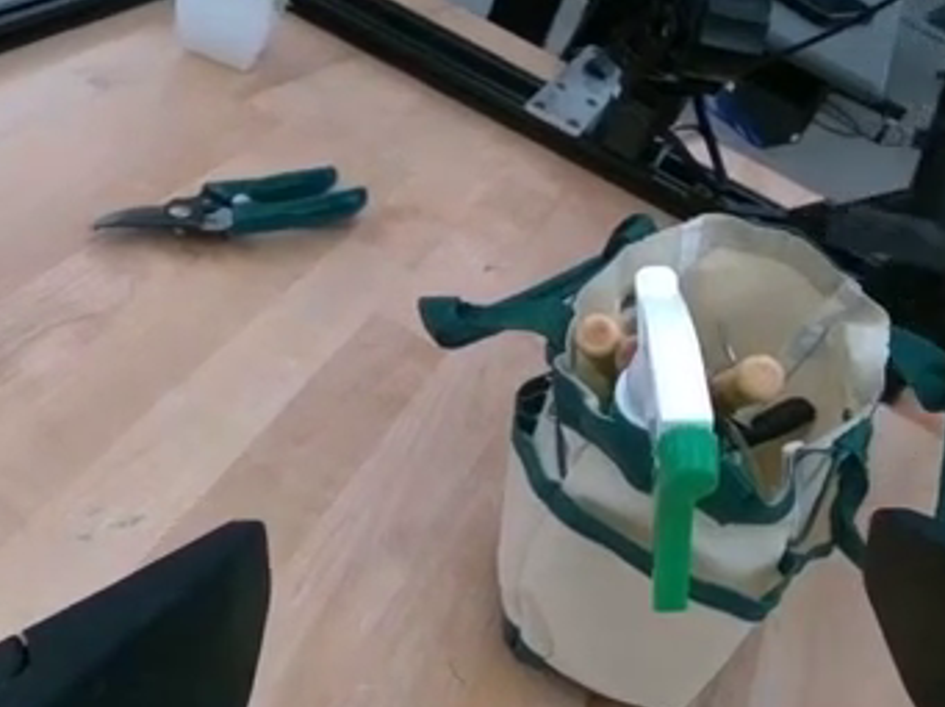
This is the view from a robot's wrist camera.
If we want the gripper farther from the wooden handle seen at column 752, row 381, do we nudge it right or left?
left
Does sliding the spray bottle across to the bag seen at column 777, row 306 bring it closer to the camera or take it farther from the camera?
farther
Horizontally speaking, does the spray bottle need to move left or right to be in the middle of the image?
left
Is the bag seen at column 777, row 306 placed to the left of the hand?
No
